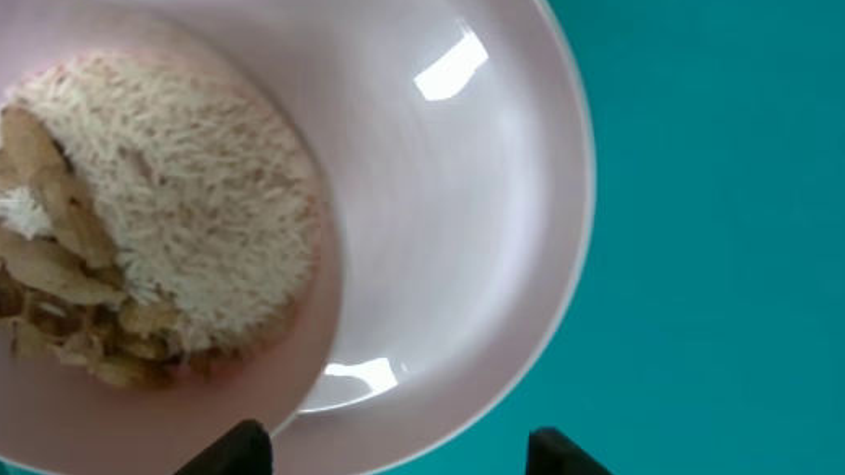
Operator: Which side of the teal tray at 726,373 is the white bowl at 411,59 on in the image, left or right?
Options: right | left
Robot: left
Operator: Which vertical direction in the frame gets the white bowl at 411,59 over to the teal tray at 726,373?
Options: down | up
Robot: down
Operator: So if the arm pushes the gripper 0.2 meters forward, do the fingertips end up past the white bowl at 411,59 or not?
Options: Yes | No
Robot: Yes
